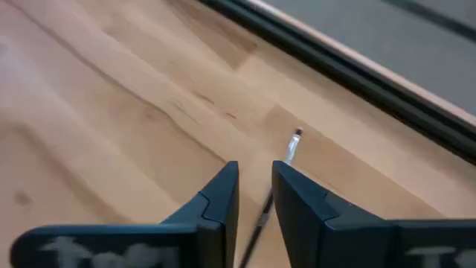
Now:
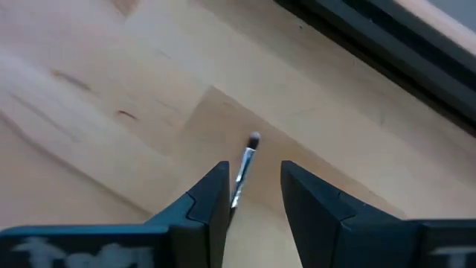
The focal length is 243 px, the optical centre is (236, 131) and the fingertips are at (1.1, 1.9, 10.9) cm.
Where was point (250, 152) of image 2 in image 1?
[297, 137]
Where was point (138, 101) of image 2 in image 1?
[237, 110]
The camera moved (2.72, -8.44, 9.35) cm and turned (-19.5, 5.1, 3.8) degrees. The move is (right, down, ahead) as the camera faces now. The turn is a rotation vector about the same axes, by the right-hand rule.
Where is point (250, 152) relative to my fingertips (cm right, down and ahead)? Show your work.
Match in image 1: (297, 137)
Lens distortion: small
With the camera's turn undone = (297, 137) rotated by (19.5, -5.1, -3.8) degrees = (274, 49)
Shift in y = 49 - 152 = -103 px
Pixels from centre = 49 - 131 = -82 px
Depth = (focal length * move down - pixels from centre * move ahead) / shift = (243 * (-8.44) - (-82) * 9.35) / (-103) = (-2050.92 - (-766.7)) / (-103) = -1284.22 / (-103) = 12.5 cm
Right of the camera = (x - centre x) * depth / focal length = (250 - 236) * 12.5 / 243 = 0.7 cm
Down from the camera = (y - centre y) * depth / focal length = (152 - 131) * 12.5 / 243 = 1.1 cm
Offset = (right, down, depth) - fingertips = (0.7, 1.1, 12.5) - (1.1, 1.9, 10.9) = (-0.4, -0.8, 1.6) cm
Between the fingers? no
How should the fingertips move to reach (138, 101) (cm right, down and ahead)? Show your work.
Match in image 1: (237, 110)
Lens distortion: small
With the camera's turn undone = (237, 110) rotated by (19.5, -5.1, -3.8) degrees = (210, 21)
Shift in y = 21 - 101 = -80 px
Pixels from centre = 21 - 131 = -110 px
Depth = (focal length * move down - pixels from centre * move ahead) / shift = (243 * (-8.44) - (-110) * 9.35) / (-80) = (-2050.92 - (-1028.5)) / (-80) = -1022.42 / (-80) = 12.8 cm
Right of the camera = (x - centre x) * depth / focal length = (138 - 236) * 12.8 / 243 = -5.2 cm
Down from the camera = (y - centre y) * depth / focal length = (101 - 131) * 12.8 / 243 = -1.6 cm
Offset = (right, down, depth) - fingertips = (-5.2, -1.6, 12.8) - (1.1, 1.9, 10.9) = (-6.3, -3.5, 1.9) cm
Between the fingers? no
